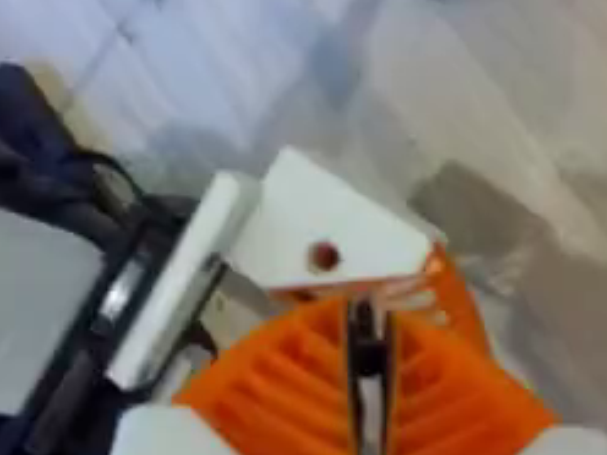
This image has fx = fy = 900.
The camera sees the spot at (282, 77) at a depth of 45 cm.
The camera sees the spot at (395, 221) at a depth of 25 cm.
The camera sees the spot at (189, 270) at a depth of 26 cm.
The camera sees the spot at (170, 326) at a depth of 26 cm.
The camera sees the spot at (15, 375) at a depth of 26 cm.
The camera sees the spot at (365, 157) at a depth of 43 cm.
